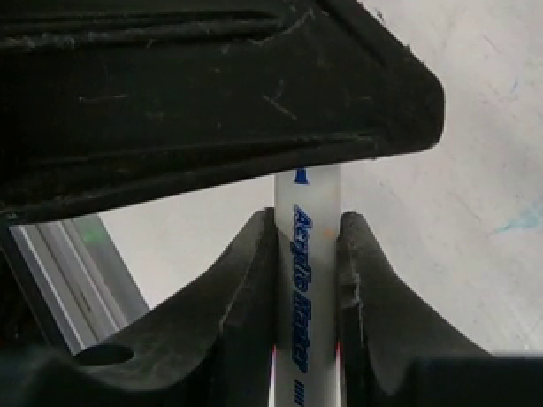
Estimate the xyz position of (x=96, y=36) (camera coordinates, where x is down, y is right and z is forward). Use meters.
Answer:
(-0.023, -0.024, 0.098)

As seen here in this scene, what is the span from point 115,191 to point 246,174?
2.1cm

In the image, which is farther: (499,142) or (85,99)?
(499,142)

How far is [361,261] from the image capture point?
113mm

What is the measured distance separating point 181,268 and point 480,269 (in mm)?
147

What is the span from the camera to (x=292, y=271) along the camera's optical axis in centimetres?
13.3

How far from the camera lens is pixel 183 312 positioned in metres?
0.094

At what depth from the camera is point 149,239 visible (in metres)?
0.349

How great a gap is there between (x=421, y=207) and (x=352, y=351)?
0.617 feet

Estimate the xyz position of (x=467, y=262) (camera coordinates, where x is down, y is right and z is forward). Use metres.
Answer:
(0.022, 0.072, 0.252)

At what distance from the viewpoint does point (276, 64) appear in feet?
0.362

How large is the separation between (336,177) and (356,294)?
0.037m

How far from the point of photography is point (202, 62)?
0.107 metres

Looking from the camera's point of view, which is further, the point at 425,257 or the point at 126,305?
the point at 126,305

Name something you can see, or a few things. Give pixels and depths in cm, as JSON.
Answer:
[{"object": "pen", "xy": [303, 372], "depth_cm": 13.7}]

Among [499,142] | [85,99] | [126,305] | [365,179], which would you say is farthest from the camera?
[126,305]

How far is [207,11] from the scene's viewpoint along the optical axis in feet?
0.345

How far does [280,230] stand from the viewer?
0.134 meters
